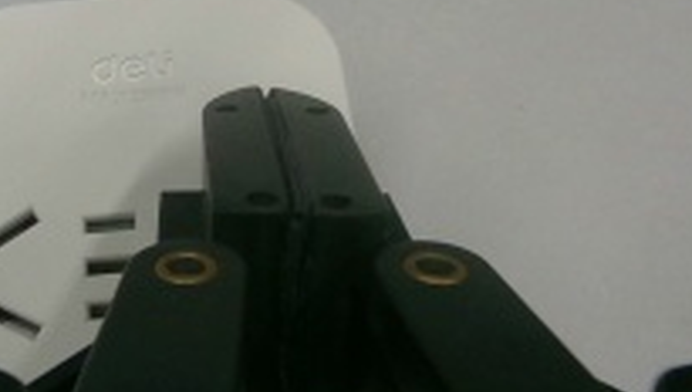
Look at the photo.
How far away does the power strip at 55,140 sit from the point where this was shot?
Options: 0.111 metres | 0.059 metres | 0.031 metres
0.111 metres
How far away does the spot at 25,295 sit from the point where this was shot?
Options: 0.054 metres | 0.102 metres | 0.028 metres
0.102 metres
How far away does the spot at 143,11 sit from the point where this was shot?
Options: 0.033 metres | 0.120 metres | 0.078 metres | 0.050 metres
0.120 metres
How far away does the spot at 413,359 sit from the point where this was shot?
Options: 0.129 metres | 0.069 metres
0.069 metres
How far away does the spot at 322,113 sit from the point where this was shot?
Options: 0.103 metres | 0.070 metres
0.103 metres
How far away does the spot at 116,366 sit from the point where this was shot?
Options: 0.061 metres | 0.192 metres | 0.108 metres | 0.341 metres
0.061 metres
